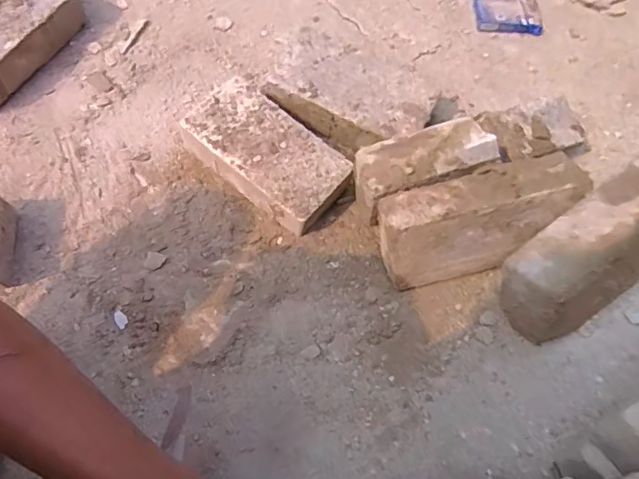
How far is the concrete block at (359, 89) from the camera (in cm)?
67.4
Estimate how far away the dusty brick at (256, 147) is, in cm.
64.4
